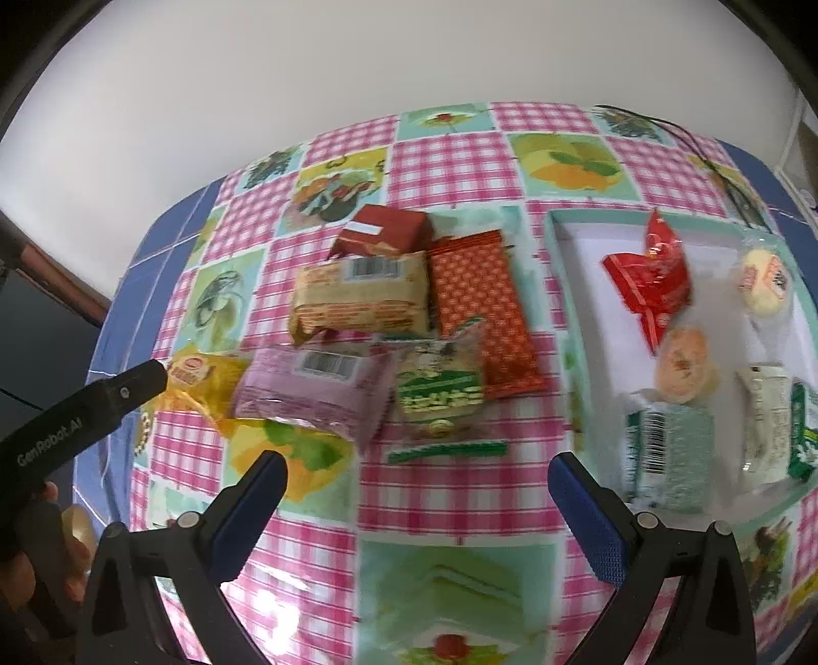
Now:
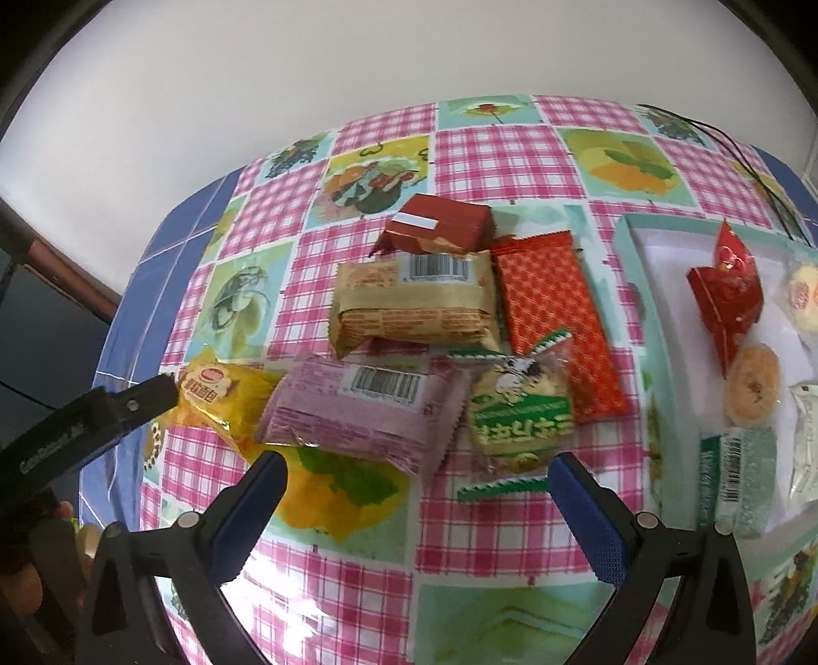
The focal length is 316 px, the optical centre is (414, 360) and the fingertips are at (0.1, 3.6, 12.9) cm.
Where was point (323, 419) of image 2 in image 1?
[278, 394]
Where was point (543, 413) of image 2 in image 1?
[455, 385]
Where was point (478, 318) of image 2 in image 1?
[405, 308]
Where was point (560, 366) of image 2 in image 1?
[475, 347]
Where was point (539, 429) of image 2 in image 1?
[452, 399]
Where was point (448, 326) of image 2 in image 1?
[380, 316]
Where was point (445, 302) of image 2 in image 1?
[378, 296]
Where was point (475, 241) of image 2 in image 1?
[410, 244]
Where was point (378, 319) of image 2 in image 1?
[324, 312]
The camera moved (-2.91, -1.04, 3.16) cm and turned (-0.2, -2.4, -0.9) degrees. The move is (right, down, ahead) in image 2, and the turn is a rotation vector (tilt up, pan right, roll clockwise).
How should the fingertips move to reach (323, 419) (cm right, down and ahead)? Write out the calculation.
Match in image 1: (278, 394)
Lens distortion: too large to triangulate
Depth by eye ≈ 14.7 cm
Right of the camera ≈ -4.5 cm
Down from the camera ≈ 2.9 cm
From the fingertips = (right, down, depth) - fingertips = (-4.5, 2.9, 14.7) - (0.1, 3.6, 12.9) = (-4.6, -0.7, 1.8) cm
Between the fingers? no
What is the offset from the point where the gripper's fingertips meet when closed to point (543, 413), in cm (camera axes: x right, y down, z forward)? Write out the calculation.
Match in image 1: (455, 385)
Lens distortion: too large to triangulate
Depth by eye ≈ 13.1 cm
Right of the camera ≈ 5.7 cm
Down from the camera ≈ 2.3 cm
From the fingertips = (right, down, depth) - fingertips = (5.7, 2.3, 13.1) - (0.1, 3.6, 12.9) = (5.6, -1.3, 0.2) cm
Between the fingers? no
